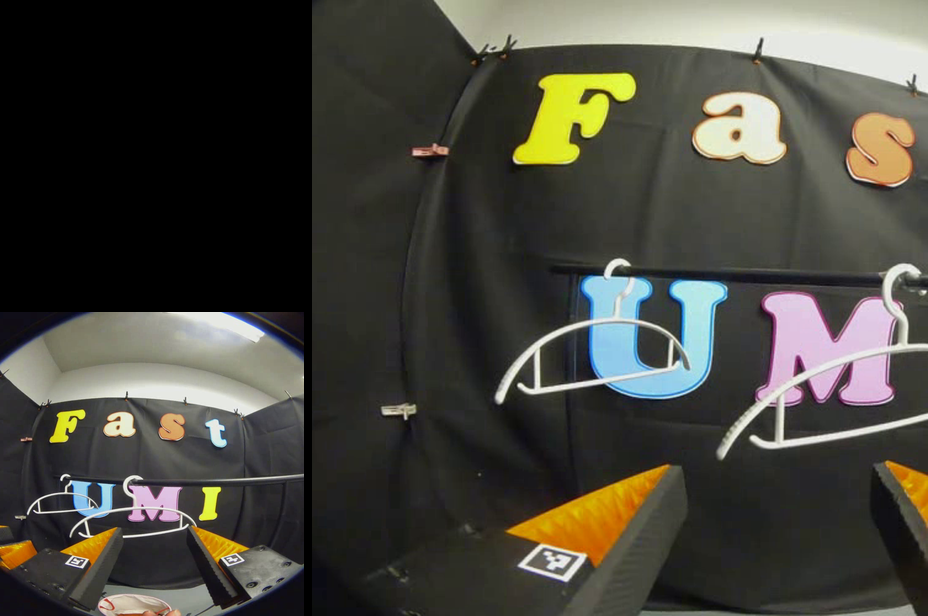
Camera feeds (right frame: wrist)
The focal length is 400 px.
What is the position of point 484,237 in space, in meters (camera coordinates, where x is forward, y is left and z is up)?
(0.985, 0.368, 0.191)

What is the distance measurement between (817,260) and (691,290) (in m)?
0.33

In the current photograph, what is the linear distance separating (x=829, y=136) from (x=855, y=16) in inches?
32.28

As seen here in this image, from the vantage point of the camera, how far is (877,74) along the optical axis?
0.89 m

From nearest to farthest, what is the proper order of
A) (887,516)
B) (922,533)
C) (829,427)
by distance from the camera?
(922,533) → (887,516) → (829,427)

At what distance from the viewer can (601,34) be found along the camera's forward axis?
1068mm

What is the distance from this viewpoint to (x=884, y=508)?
104mm

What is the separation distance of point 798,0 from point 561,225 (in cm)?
136.6

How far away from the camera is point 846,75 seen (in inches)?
34.74

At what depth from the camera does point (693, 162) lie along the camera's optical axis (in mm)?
920

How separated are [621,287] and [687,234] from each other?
0.694ft

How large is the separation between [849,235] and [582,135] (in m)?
0.77

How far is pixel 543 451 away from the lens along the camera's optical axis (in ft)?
3.16

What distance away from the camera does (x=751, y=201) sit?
89.0 cm

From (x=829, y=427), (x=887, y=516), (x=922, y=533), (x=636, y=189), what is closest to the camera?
(x=922, y=533)

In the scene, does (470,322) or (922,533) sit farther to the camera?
(470,322)

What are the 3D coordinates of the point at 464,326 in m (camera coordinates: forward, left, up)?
(0.991, 0.423, -0.059)

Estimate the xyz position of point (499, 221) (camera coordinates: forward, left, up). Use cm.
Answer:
(98.0, 32.8, 23.6)

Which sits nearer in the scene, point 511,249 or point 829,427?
point 829,427

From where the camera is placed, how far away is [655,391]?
2.810ft

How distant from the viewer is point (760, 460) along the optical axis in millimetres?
819

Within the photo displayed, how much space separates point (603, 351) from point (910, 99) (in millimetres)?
1259

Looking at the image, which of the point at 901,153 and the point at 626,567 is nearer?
the point at 626,567
